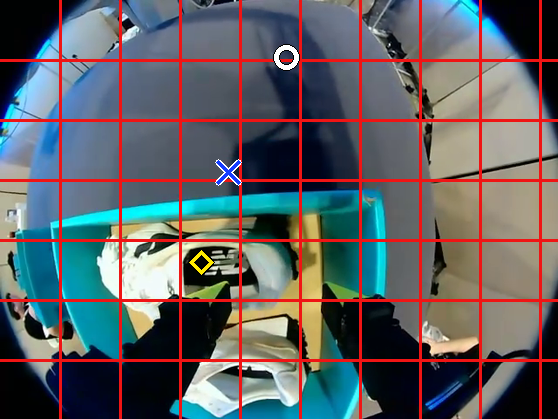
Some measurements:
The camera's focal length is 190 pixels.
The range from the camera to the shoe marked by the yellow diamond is 194 mm.
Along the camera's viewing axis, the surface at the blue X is 244 mm out.
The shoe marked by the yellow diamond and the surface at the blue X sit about 125 mm from each other.
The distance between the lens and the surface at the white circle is 250 mm.
